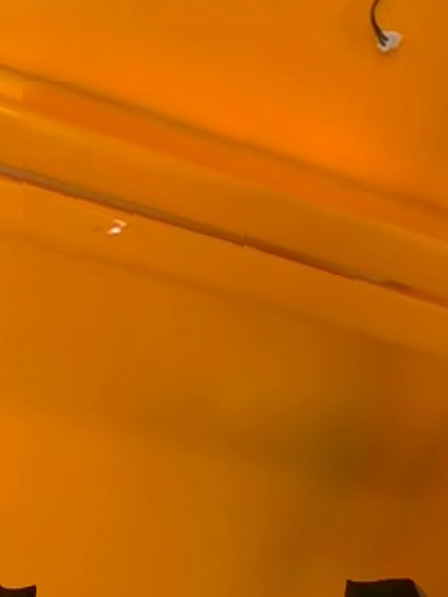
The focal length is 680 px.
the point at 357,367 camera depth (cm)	27.3
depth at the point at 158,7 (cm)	22.2
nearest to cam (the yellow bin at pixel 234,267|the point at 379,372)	yellow bin at pixel 234,267
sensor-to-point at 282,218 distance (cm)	18.4
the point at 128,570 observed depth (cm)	29.4
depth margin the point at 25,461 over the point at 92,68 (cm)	4.5
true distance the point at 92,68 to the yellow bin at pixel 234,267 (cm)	9.2
